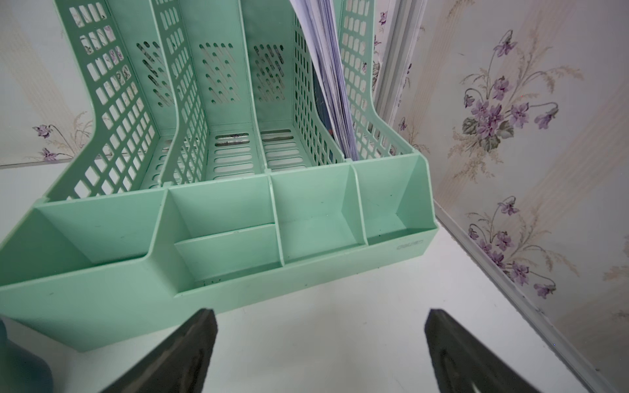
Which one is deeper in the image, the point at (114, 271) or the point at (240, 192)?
The point at (240, 192)
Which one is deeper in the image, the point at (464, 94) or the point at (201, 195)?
The point at (464, 94)
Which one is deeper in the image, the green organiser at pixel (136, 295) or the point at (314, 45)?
The point at (314, 45)
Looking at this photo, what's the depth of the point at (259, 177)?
Around 20 centimetres
